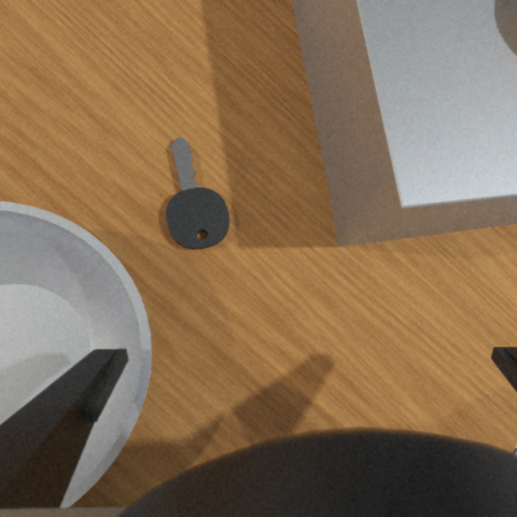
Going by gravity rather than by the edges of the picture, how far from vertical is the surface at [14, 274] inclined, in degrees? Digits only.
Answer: 65
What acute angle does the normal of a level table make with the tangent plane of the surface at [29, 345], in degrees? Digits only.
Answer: 90
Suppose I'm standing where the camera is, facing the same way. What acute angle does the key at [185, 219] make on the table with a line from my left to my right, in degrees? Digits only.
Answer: 76
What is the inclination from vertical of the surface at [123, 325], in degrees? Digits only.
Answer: 50
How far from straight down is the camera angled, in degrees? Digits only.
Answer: 13
